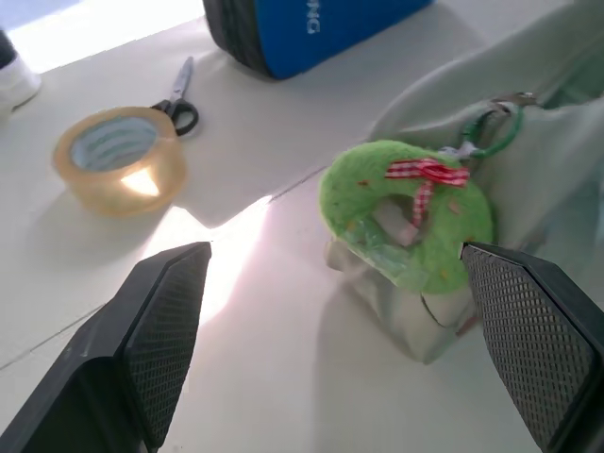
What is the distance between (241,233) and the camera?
0.315 metres

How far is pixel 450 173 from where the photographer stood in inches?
5.56

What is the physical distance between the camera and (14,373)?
0.254m

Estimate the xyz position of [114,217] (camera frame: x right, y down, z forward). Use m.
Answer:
(-0.167, -0.009, 0.334)

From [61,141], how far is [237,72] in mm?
223

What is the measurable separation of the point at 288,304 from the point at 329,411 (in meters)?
0.078

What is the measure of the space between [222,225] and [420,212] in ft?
0.671

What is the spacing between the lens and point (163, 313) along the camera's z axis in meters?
0.071

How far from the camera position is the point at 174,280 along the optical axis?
77 millimetres

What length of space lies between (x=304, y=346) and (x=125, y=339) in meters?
0.202

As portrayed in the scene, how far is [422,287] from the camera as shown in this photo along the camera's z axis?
16.3 centimetres

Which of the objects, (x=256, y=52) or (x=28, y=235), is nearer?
(x=28, y=235)

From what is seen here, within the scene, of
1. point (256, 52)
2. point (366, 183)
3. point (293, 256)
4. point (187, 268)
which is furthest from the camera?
point (256, 52)

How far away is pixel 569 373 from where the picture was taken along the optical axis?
0.063 m

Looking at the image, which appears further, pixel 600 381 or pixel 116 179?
pixel 116 179

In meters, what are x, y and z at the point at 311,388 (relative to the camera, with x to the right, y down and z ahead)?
(0.007, 0.101, 0.233)

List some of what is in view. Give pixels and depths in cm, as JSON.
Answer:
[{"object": "green plush keychain", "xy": [408, 227], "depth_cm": 16.2}]

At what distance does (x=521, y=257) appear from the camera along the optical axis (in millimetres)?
81
